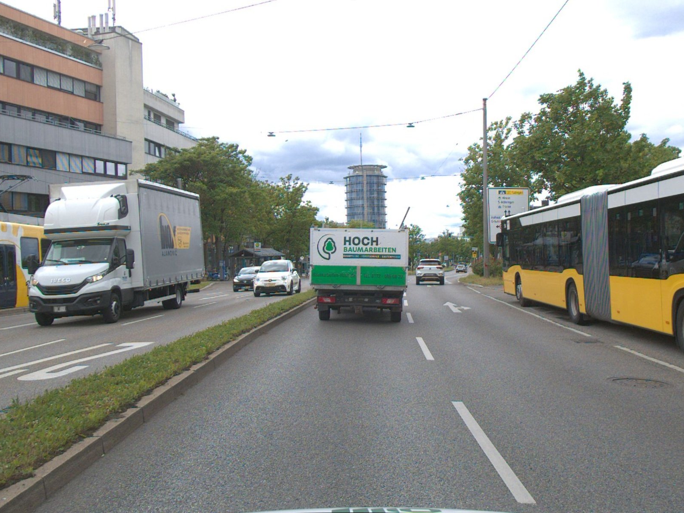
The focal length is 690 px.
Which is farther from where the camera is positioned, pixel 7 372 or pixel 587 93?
pixel 587 93

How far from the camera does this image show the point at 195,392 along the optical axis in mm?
7668

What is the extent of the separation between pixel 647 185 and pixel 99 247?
1396cm

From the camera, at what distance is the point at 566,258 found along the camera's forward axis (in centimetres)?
1936

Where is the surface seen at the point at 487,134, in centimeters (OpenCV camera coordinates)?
(961, -764, 4523)

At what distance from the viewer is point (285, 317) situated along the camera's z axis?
627 inches

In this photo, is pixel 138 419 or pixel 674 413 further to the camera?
pixel 674 413

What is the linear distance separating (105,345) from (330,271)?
188 inches

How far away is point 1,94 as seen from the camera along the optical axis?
195ft

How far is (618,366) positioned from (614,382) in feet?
4.94

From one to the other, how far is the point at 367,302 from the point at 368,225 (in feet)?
5.51

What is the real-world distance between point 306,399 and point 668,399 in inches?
160

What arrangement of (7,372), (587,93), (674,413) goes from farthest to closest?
(587,93) > (7,372) > (674,413)

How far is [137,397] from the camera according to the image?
6434 millimetres

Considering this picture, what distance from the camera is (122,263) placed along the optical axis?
18.4m

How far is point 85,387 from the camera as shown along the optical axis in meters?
7.10

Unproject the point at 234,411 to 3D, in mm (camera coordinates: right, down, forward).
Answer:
(-1061, 1460, 6846)

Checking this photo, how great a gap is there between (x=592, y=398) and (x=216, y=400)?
4.14m

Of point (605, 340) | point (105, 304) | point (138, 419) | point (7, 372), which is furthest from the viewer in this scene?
point (105, 304)

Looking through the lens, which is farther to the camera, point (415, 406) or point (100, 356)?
point (100, 356)

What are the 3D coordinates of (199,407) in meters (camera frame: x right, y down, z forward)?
(-1.43, 1.45, 6.98)

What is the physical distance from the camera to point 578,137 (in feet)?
79.0

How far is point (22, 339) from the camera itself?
14.5m
